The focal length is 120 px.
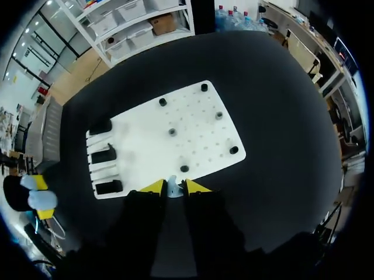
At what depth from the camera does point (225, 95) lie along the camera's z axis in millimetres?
212

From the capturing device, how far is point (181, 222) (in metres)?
0.17

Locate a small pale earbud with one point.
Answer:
[171, 188]

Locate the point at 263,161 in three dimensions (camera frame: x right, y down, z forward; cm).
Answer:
(14.4, 4.3, 17.3)

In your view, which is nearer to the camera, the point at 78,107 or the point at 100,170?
the point at 100,170

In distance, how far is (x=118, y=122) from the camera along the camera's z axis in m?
0.23

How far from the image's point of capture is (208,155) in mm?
186

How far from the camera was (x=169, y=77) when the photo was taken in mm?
241

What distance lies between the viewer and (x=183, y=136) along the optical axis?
0.20 meters

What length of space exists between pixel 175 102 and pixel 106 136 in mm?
154

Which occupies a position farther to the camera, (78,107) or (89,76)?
(89,76)

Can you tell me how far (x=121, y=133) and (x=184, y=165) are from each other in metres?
0.13

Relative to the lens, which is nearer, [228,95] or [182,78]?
[228,95]

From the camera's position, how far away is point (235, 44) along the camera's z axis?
24.8 cm

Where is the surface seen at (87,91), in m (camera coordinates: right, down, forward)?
(-0.287, -0.138, 0.285)

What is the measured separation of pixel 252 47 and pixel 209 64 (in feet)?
0.56

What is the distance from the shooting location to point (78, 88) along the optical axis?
1.45 metres

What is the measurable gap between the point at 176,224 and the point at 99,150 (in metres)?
0.20
